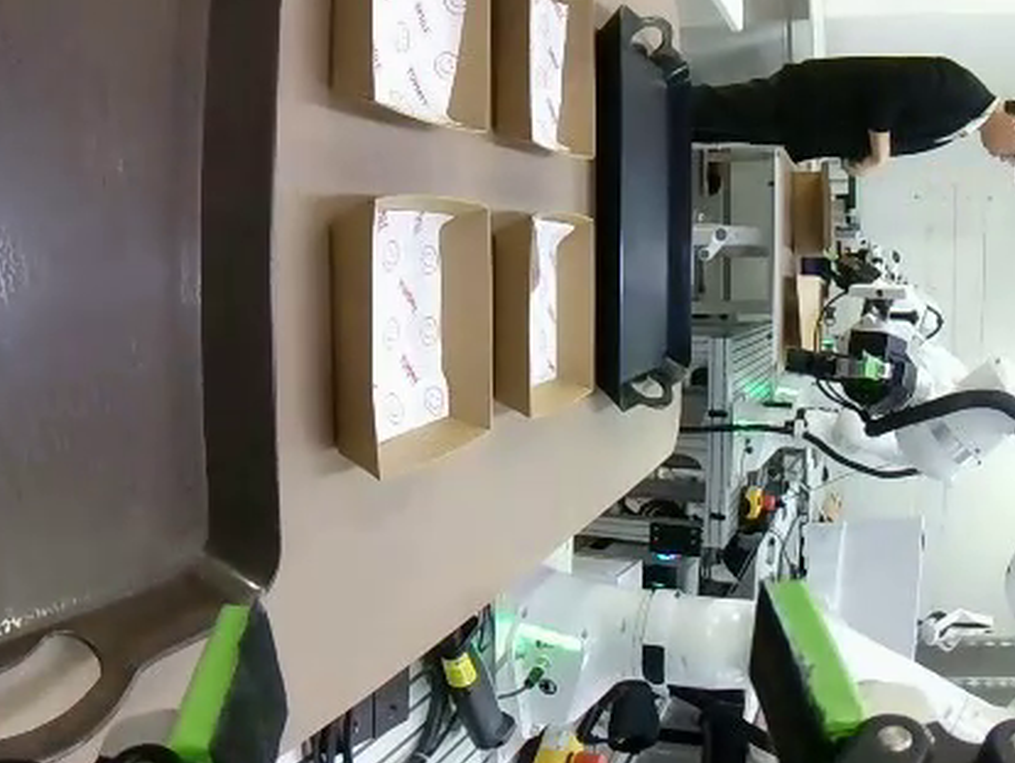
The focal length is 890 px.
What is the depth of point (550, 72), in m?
0.708
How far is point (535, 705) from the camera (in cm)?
101.6
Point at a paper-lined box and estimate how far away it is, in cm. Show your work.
Pixel: (410, 253)
Opposite edges: (411, 197), (411, 467)
Size in the image = 467 − 197 = 270 px
Physical size ≈ 15.4 cm
Depth = focal length × physical size ÷ size in the image = 890 × 15.4 ÷ 270 = 50.8 cm
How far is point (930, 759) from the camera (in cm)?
9.3
